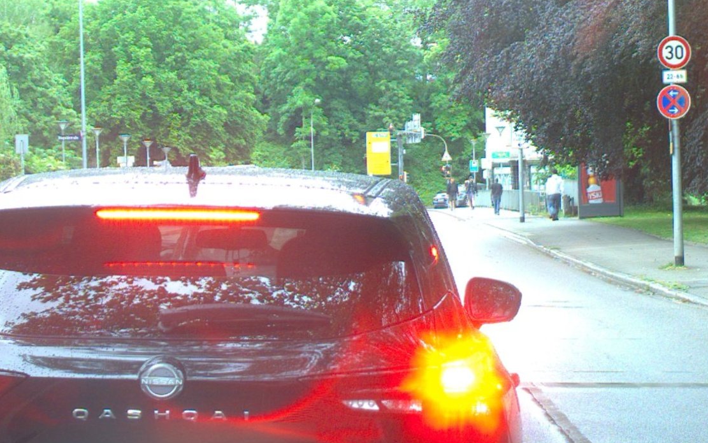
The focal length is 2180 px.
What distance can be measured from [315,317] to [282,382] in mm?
168

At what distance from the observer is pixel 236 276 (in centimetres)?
520

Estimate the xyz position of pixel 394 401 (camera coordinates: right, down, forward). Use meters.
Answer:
(0.09, 0.42, 5.14)

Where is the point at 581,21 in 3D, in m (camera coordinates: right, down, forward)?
(5.72, -4.99, 54.93)

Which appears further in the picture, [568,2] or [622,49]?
[568,2]

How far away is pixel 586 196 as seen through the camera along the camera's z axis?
79455 millimetres

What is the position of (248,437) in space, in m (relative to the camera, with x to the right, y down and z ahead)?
(-0.25, 0.50, 5.12)

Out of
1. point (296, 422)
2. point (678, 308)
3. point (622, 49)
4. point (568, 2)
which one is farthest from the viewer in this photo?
point (568, 2)

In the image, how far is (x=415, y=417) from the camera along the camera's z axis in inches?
205

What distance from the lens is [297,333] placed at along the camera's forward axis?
5.16m

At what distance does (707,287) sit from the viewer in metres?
32.6

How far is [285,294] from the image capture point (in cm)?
516

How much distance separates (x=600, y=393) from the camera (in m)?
17.1

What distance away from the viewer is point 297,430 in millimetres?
5168

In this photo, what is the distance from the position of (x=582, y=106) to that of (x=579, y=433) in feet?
152

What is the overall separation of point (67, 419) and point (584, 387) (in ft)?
41.9

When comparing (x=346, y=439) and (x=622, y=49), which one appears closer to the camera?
(x=346, y=439)

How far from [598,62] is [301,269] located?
1822 inches

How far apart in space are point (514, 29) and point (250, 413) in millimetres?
54494

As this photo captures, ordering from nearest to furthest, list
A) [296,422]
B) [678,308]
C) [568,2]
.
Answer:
1. [296,422]
2. [678,308]
3. [568,2]

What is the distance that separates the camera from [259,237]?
5481 mm

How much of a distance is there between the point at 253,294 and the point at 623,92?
2081 inches

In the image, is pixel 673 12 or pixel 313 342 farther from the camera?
pixel 673 12
